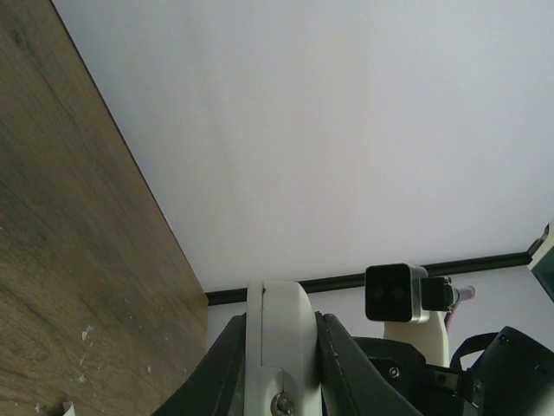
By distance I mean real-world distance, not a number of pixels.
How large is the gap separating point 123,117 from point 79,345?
1.130ft

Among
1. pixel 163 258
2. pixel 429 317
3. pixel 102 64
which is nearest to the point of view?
pixel 429 317

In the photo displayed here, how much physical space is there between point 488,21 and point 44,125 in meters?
0.598

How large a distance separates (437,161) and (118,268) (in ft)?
2.018

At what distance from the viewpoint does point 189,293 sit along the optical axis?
2.494 ft

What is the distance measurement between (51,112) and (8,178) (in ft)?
0.348

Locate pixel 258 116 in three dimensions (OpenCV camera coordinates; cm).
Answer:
(-3.7, -15.7, 56.3)

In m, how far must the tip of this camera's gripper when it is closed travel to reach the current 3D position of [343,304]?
0.897

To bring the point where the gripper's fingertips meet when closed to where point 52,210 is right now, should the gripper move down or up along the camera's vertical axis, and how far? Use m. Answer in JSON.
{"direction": "up", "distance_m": 0.036}

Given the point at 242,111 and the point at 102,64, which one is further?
the point at 242,111

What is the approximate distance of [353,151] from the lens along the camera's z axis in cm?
64.4

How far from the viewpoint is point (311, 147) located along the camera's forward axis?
62.4cm

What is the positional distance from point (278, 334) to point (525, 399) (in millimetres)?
246

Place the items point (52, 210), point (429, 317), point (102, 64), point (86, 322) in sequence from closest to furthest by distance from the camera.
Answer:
point (429, 317)
point (52, 210)
point (86, 322)
point (102, 64)

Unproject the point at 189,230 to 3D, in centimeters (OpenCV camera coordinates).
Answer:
(-20.2, 4.4, 75.1)

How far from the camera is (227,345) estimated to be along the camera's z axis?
73mm

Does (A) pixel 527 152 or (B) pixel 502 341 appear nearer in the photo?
(B) pixel 502 341

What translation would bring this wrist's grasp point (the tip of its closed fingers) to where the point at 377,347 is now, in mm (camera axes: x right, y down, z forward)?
(55, 43, 99)

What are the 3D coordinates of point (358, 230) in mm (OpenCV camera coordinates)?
(191, 48, 828)

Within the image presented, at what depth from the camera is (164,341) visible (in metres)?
0.581

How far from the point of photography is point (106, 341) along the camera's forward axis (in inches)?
15.79

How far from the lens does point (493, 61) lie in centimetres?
54.1

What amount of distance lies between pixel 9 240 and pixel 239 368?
0.297 meters

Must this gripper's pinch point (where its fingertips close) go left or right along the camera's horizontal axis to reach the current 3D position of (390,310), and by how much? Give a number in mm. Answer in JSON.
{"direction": "right", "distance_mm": 79}

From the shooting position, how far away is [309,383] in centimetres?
7.4

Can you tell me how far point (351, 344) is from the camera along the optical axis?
7.2 centimetres

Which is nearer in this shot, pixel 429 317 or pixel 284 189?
pixel 429 317
